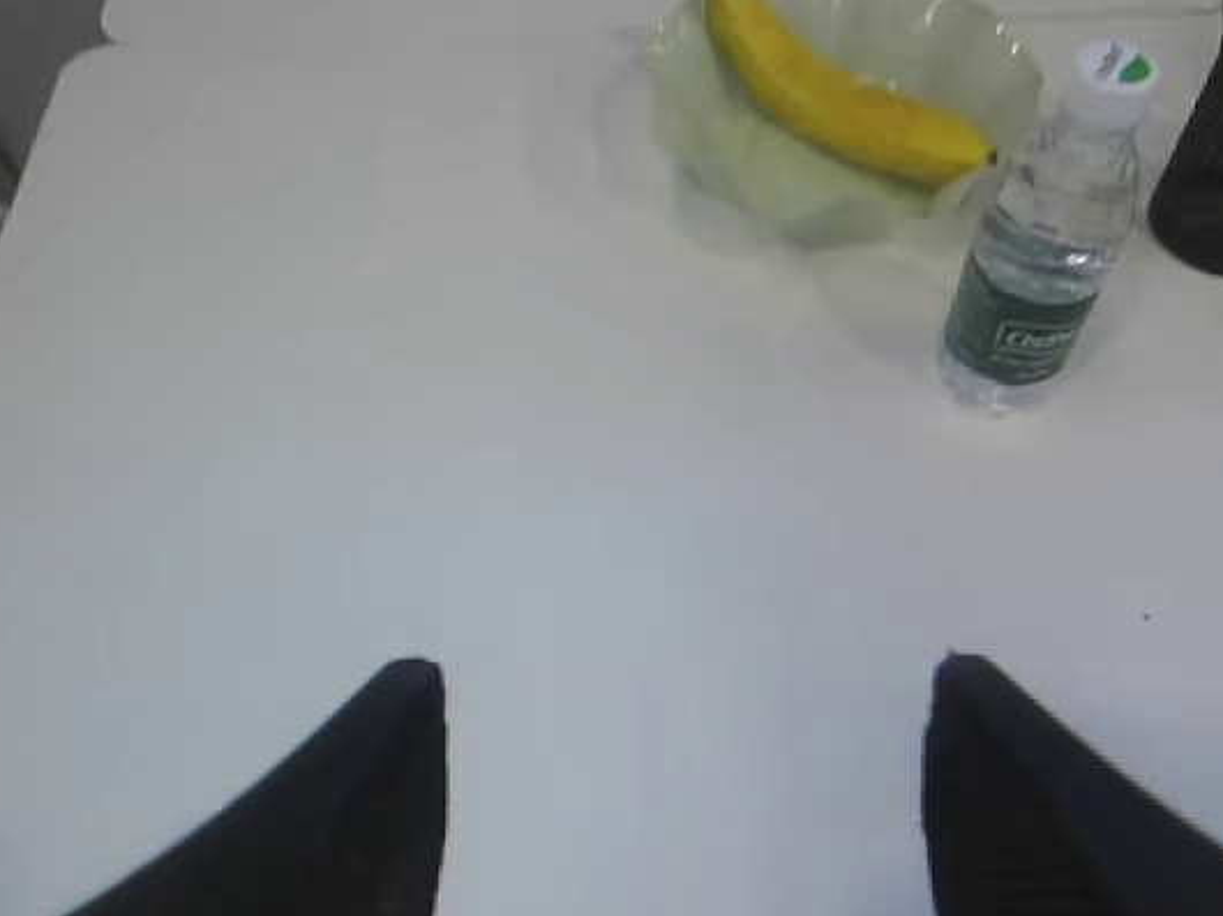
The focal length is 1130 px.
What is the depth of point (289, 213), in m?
0.64
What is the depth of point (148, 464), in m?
0.54
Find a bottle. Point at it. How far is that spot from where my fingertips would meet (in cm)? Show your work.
Where the fingertips would meet: pixel (686, 738), depth ≈ 12.0 cm
Bottle: pixel (1046, 259), depth ≈ 47.1 cm
Forward = object depth − fingertip depth = 47.1 − 12.0 = 35.1 cm
Right of the fingertips ≈ 15.5 cm
Down from the fingertips ≈ -10.6 cm
Total distance = √(forward² + right² + down²) = √(35.1² + 15.5² + (-10.6)²) = 39.8 cm
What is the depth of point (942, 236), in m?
0.63
